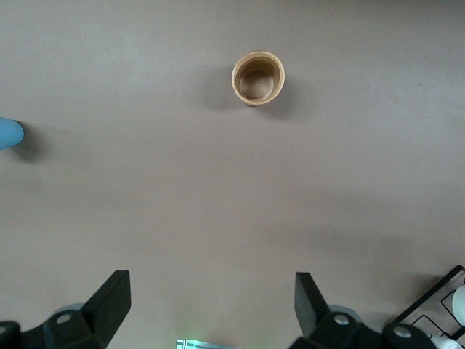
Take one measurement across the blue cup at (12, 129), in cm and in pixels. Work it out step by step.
Physical size ≈ 5.8 cm
Edge pixels: (12, 119), (12, 147)
Size in pixels = 147 − 119 = 28 px
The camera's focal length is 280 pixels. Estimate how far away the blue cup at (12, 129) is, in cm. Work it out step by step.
Distance = focal length × physical size ÷ size in pixels = 280 × 5.8 ÷ 28 = 58.0 cm
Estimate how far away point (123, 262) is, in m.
0.66
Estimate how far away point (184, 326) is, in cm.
69.2
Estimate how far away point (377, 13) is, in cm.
52.3
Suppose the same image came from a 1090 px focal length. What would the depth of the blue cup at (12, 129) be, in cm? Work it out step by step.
Distance = focal length × physical size ÷ size in pixels = 1090 × 5.8 ÷ 28 = 225.8 cm
